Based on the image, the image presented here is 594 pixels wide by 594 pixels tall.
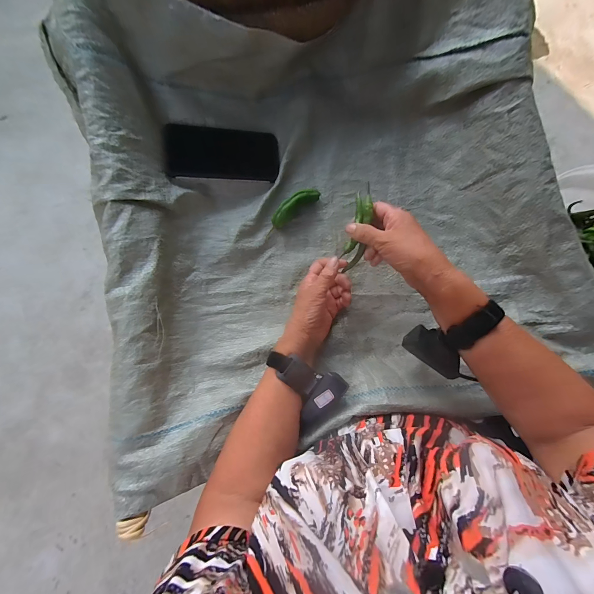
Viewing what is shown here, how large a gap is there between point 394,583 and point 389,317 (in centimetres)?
31.9

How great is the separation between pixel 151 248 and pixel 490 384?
0.447m

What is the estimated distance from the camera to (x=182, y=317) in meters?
0.421

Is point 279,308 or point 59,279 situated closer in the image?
point 279,308

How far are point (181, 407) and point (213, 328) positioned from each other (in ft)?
0.380

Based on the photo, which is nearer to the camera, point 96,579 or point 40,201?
point 96,579

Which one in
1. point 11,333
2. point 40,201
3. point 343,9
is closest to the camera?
point 343,9

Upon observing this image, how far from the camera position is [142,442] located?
1.131 feet

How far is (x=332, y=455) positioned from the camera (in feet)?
1.000

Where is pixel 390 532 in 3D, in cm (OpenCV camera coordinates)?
(6.3, 16.0, 19.6)

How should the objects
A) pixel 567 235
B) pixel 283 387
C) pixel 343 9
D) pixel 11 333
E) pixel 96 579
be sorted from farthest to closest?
pixel 11 333
pixel 96 579
pixel 343 9
pixel 567 235
pixel 283 387

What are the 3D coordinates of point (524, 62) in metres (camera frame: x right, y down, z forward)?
(0.290, -0.299, 0.374)

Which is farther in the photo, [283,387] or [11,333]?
[11,333]

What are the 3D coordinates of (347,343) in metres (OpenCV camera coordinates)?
(0.075, 0.070, 0.431)

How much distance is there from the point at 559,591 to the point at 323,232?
41.6cm

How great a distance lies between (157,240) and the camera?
393mm

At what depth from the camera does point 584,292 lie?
0.392 meters

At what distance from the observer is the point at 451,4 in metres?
0.400

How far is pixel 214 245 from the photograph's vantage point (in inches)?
17.69

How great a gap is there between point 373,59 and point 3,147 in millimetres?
1291

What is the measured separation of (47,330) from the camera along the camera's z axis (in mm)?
866

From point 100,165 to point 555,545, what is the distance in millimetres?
563

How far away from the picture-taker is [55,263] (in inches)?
35.50
